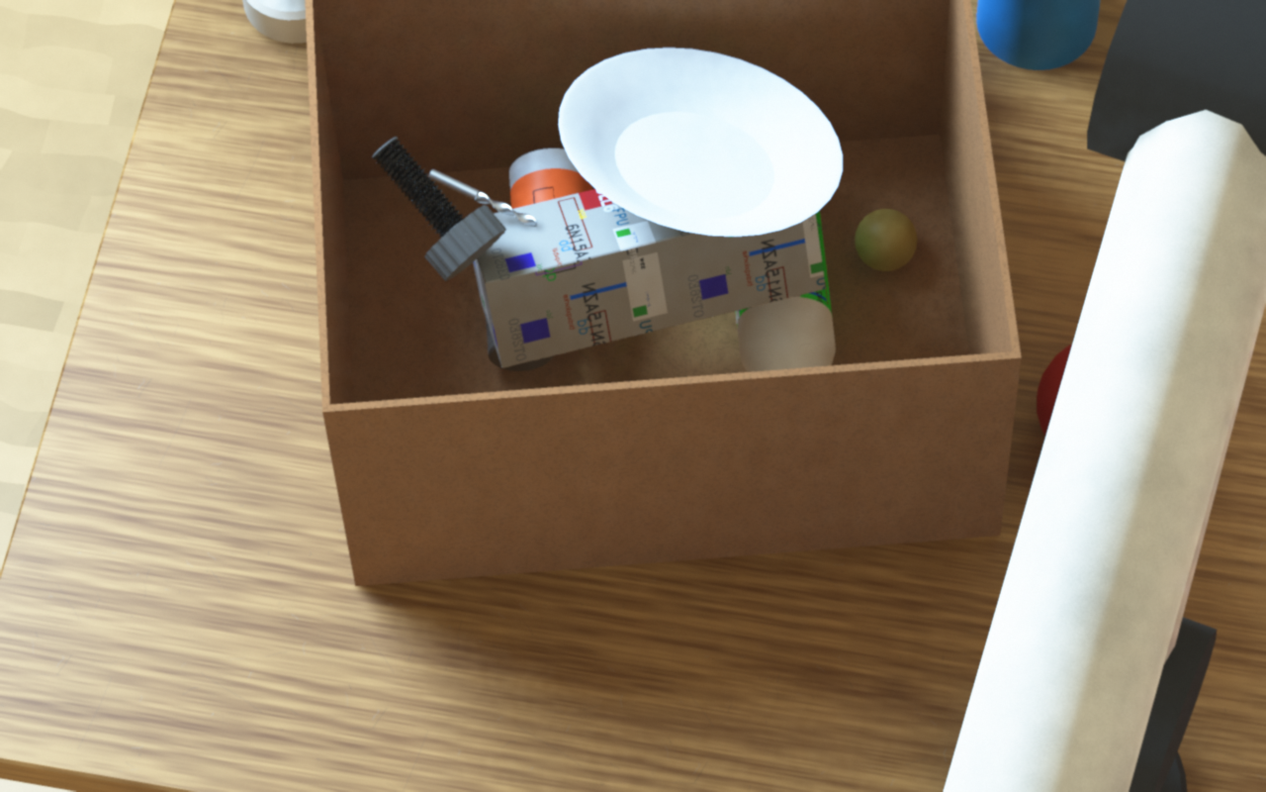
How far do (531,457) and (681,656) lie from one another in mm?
180

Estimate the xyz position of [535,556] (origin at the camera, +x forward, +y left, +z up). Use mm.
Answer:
(2468, 60, -99)

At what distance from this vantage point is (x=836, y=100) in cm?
258.9

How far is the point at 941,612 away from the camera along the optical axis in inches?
97.07

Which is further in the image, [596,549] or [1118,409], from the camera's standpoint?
[596,549]

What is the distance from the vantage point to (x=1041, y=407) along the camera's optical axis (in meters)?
2.48

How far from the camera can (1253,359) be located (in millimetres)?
2547

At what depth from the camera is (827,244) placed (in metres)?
2.59

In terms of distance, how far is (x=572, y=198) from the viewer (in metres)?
2.46

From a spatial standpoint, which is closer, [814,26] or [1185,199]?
[1185,199]

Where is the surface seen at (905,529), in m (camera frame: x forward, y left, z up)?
(2.473, -0.167, -0.082)

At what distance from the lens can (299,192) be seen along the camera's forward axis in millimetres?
2627

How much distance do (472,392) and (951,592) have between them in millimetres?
330

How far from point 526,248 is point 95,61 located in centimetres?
116.3

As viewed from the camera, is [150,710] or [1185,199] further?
[150,710]

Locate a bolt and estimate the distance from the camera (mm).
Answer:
(451, 228), 2390 mm

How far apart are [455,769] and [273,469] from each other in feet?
0.78

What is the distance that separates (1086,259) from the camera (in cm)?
258.7
